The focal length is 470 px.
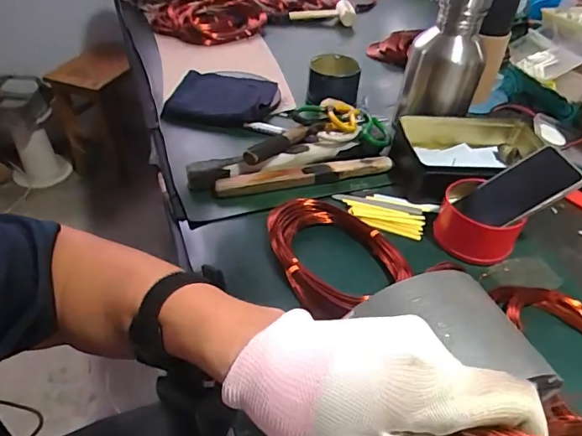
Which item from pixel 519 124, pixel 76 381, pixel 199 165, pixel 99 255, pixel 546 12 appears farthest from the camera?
pixel 76 381

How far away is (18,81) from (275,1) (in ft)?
3.64

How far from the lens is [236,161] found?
70.0cm

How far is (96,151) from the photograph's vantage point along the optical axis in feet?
6.21

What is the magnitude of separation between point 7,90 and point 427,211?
1.79 meters

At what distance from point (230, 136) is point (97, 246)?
19.85 inches

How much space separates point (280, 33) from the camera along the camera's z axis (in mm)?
1205

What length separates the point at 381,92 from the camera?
0.97 m

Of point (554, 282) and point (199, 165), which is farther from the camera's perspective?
point (199, 165)

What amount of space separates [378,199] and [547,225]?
0.26m

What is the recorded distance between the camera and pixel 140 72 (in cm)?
101.8

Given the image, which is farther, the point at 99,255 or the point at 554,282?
the point at 554,282

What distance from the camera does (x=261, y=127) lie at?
0.82 metres

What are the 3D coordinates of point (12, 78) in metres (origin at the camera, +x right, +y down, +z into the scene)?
(-1.056, -0.530, 1.764)

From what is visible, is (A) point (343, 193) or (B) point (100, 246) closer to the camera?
(B) point (100, 246)

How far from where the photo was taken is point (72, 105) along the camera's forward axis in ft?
5.95

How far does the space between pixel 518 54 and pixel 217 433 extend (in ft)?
3.29

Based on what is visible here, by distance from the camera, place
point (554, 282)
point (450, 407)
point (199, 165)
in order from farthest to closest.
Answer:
1. point (199, 165)
2. point (554, 282)
3. point (450, 407)

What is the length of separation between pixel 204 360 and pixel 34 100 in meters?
1.90

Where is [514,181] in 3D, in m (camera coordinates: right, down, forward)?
(0.298, -0.049, 0.621)

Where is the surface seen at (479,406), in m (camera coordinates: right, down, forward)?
(0.074, 0.074, 0.182)

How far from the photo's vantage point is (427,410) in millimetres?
182

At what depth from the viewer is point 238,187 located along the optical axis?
68.0 centimetres
